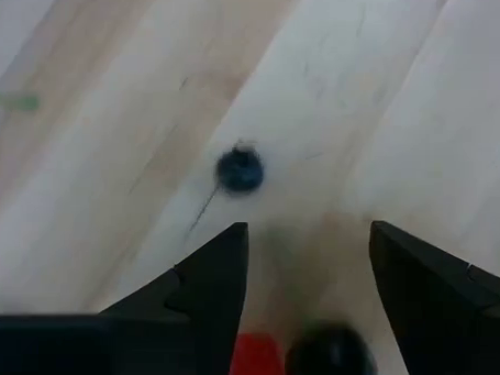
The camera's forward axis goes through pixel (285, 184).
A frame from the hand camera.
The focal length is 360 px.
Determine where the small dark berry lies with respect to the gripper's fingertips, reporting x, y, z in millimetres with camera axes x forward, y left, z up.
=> -2, 24, 22
